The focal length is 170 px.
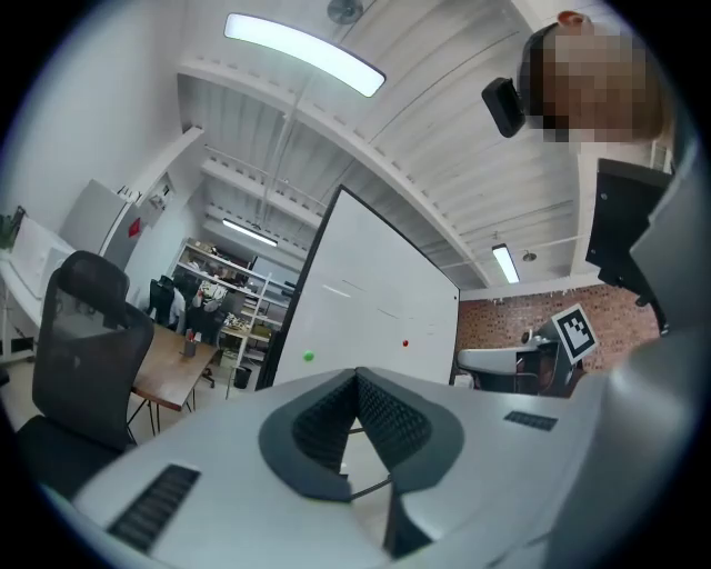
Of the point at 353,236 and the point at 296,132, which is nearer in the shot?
the point at 353,236

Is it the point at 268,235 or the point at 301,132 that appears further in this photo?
the point at 268,235

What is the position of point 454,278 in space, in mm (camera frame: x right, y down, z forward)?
(2784, -115, 4355)

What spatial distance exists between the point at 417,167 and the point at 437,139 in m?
0.452

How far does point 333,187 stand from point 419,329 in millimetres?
2494

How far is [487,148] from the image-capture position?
130.7 centimetres

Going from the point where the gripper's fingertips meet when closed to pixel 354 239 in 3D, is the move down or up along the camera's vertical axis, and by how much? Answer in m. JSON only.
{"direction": "up", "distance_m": 0.247}

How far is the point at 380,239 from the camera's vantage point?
84.7 centimetres

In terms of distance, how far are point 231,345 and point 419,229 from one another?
15.750ft

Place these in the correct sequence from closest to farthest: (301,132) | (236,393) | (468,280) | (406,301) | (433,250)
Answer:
(406,301) → (301,132) → (236,393) → (433,250) → (468,280)

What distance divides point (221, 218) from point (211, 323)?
3412mm

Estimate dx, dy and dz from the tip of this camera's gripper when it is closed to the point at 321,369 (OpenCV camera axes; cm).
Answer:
(-13.3, 26.2, 45.3)

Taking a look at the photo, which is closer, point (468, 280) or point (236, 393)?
point (236, 393)

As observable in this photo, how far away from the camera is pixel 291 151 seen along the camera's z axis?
194.6 centimetres

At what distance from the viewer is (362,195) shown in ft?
8.314

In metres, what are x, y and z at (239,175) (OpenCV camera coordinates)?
(-2.156, -1.988, 2.423)

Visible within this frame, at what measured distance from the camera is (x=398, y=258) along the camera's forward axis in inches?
36.34

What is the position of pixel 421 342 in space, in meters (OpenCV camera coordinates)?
(0.407, 0.377, 0.977)

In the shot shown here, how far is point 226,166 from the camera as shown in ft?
7.447

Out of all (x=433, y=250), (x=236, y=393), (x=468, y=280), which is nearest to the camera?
(x=236, y=393)

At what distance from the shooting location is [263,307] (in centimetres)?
514.3

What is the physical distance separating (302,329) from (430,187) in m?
2.488

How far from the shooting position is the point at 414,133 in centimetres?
145.8

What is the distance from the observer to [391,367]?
786 mm

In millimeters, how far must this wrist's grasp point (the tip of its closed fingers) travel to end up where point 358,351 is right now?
611

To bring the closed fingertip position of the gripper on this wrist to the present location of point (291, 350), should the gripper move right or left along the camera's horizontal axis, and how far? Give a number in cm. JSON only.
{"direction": "left", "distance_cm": 22.0}

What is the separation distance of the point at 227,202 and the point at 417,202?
14.294 ft
